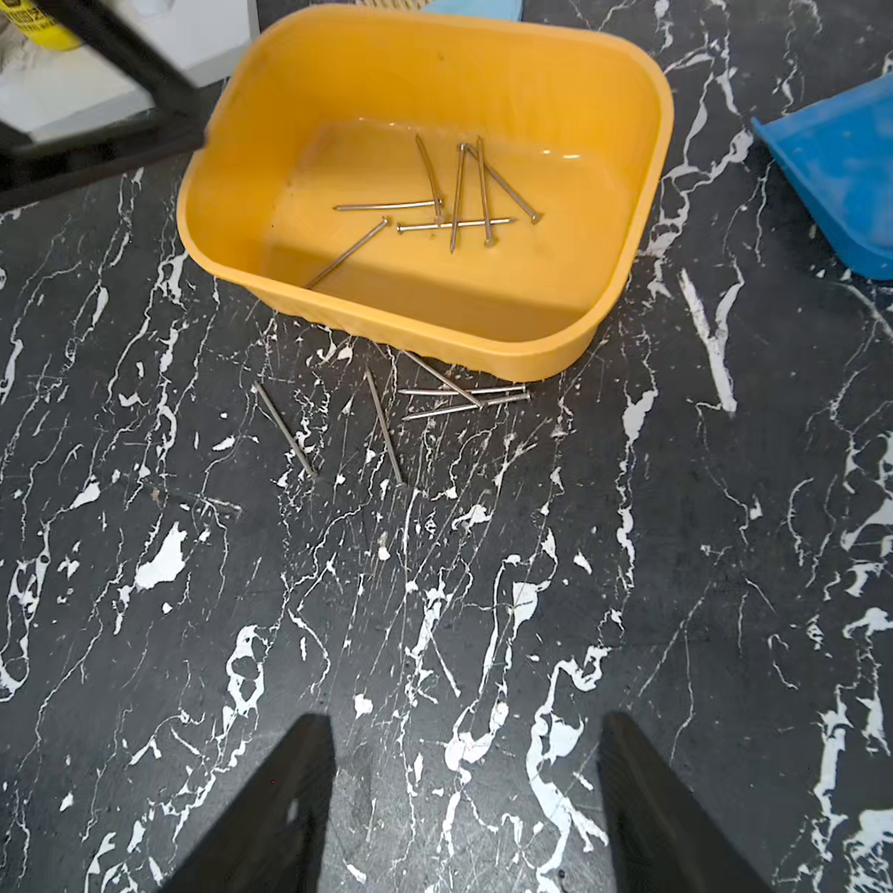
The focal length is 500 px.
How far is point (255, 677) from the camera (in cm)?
27.6
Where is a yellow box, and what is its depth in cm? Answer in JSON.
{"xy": [353, 79], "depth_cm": 31.9}
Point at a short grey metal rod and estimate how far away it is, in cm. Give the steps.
Location: (269, 407)
Edge pixels: (253, 382), (315, 478)
Span in pixels = sqrt((315 - 253)^2 + (478 - 382)^2) = 114 px
True span: about 7.4 cm
Depth = focal length * true span / span in pixels = 500 * 7.4 / 114 = 32.5 cm
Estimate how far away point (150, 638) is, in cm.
29.3
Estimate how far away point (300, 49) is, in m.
0.302
